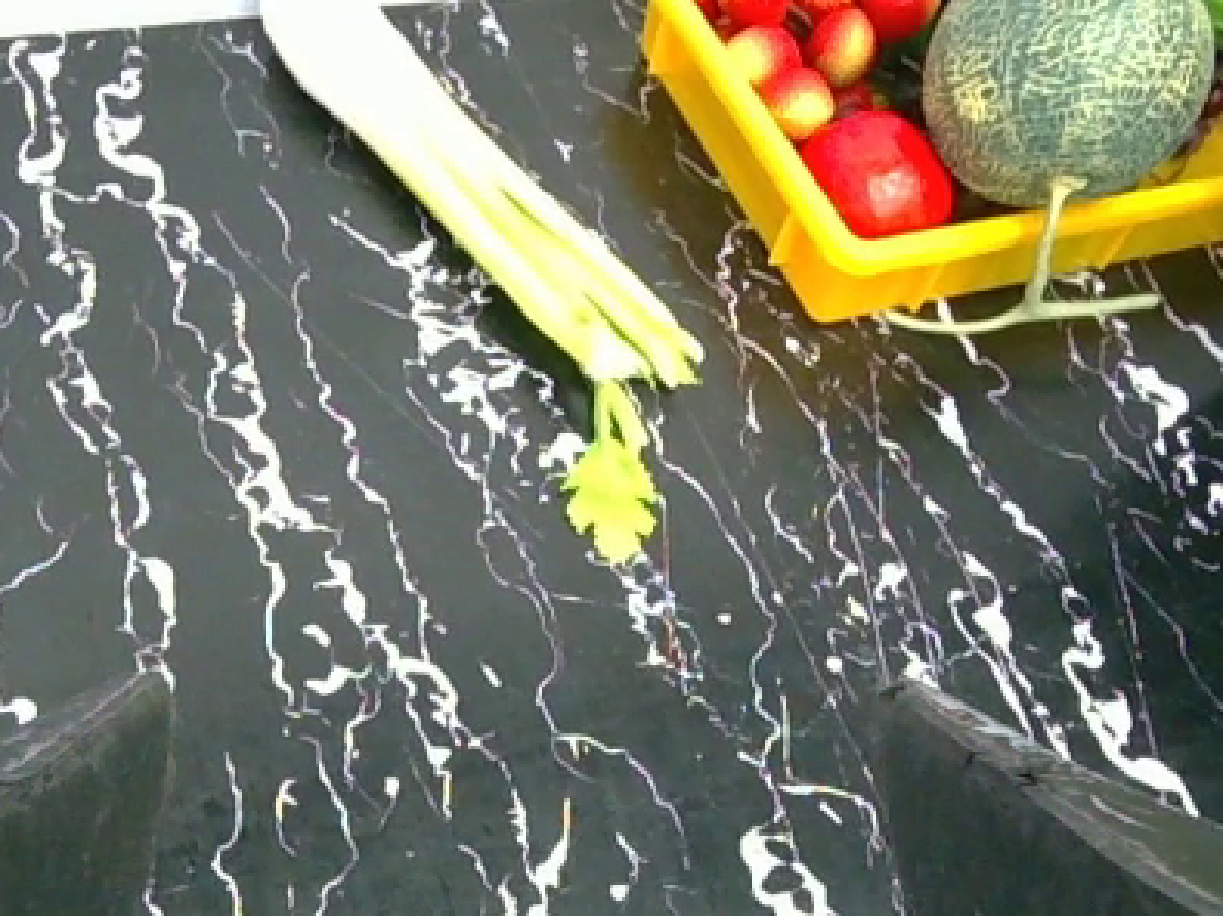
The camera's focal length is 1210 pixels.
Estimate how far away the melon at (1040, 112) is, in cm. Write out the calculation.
Physical span ~ 11.1 cm
Edges: (926, 49), (1148, 172)
Span in pixels = sqrt((1148 - 926)**2 + (172 - 49)**2) = 254 px
Distance from the camera = focal length * physical span / span in pixels = 1210 * 11.1 / 254 = 52.9 cm
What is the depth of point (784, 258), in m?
0.60
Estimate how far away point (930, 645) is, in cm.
51.1
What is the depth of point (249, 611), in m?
0.47
